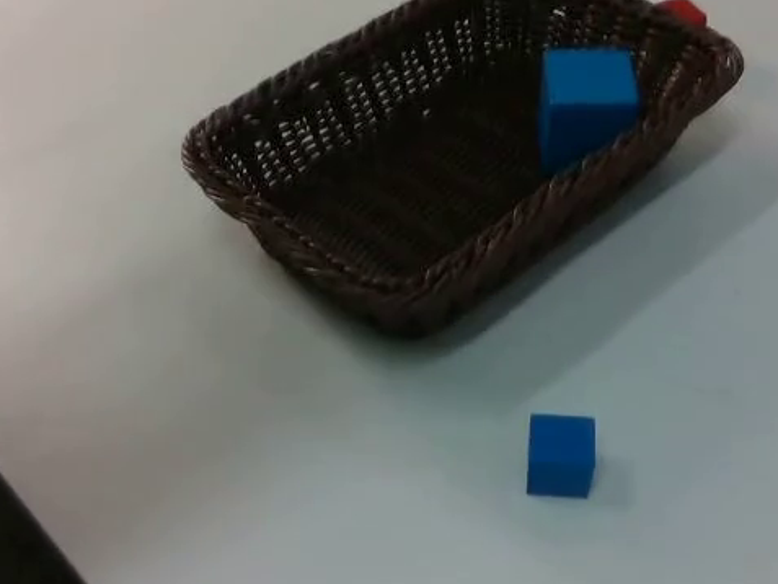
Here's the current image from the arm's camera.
Q1. Is the breadth of the block at pixel (561, 441) smaller than 1 centimetre? Answer yes or no.
A1. No

Q2. Which is closer: the block at pixel (561, 441), the basket?
A2. It looks like the block is nearer.

